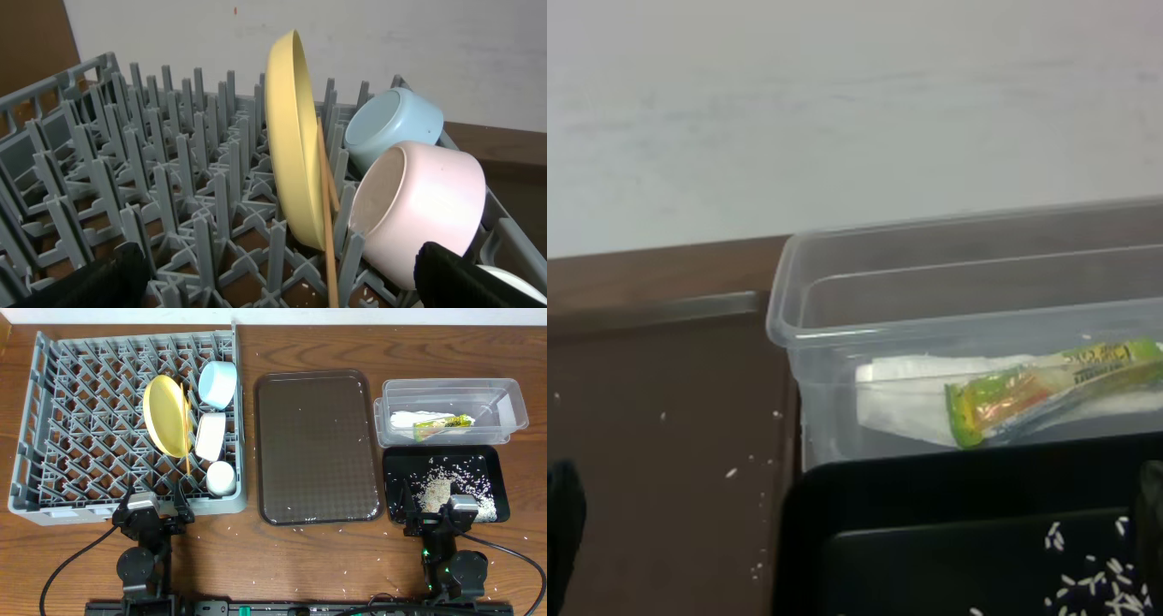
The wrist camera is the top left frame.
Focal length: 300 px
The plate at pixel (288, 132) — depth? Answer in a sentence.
From the viewpoint of this photo, the plate at pixel (288, 132) is 180 mm away.

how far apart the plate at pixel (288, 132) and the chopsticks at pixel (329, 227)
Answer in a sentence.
The distance of the plate at pixel (288, 132) from the chopsticks at pixel (329, 227) is about 103 mm.

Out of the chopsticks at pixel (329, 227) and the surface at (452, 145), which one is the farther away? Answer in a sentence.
Comparing how far the chopsticks at pixel (329, 227) and the surface at (452, 145) are from the camera, the farther is the surface at (452, 145).

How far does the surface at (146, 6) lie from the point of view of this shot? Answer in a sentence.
The surface at (146, 6) appears at a camera distance of 577 mm.

